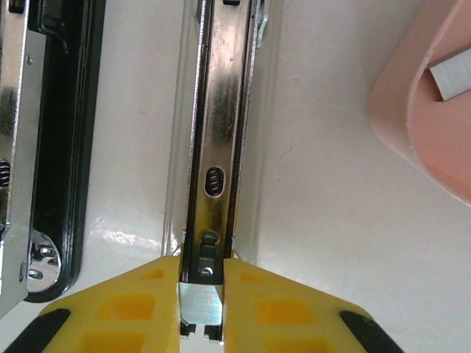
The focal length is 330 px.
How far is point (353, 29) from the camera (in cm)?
11.2
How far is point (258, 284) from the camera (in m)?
0.075
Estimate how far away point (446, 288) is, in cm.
12.1
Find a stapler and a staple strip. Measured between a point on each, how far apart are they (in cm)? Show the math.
Stapler: at (218, 122), depth ≈ 9.4 cm
Staple strip: at (201, 301), depth ≈ 9.6 cm
Difference in the image plane ≈ 5.2 cm
Depth difference = 9.6 - 9.4 = 0.2 cm
Straight-line distance = √(difference in the image plane² + depth difference²) = √(5.2² + 0.2²) = 5.2 cm
